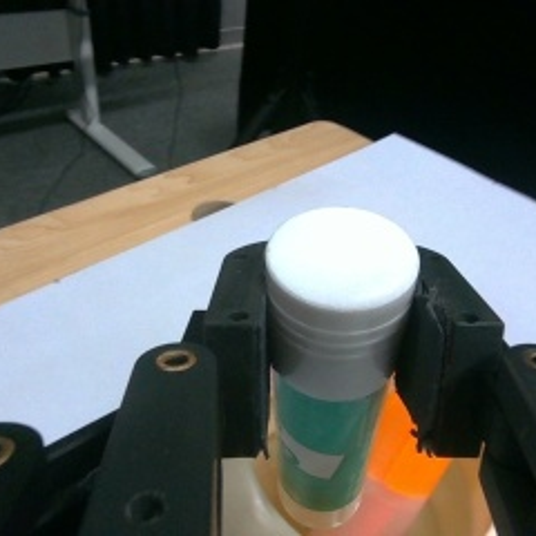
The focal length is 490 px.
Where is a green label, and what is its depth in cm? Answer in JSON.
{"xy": [327, 429], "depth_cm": 10.5}
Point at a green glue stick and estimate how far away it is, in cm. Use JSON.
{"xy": [342, 262], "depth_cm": 8.9}
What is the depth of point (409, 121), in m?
1.267
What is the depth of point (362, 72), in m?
1.328
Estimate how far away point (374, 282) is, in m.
0.085
